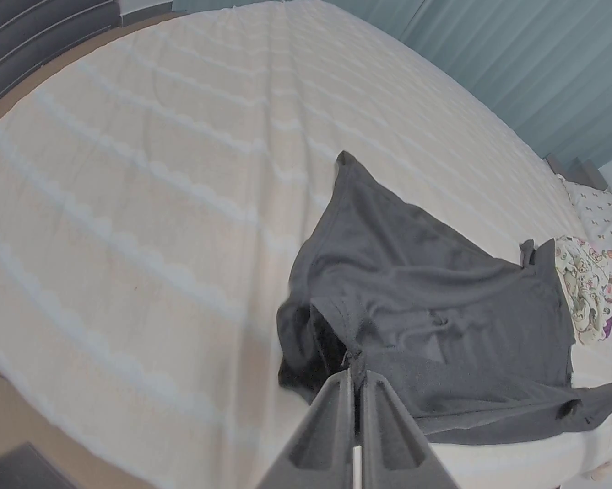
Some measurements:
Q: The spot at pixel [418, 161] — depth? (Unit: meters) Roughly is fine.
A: Approx. 0.36 m.
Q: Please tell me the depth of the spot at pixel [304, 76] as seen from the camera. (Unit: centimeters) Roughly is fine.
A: Approx. 38 cm.
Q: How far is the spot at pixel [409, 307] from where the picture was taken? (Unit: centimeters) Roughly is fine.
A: Approx. 21 cm.
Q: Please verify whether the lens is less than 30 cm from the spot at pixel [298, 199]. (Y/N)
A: Y.
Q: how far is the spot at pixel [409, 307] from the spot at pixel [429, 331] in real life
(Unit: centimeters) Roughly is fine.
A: Approx. 3 cm.
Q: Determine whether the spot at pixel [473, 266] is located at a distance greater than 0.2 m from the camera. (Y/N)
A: Y.
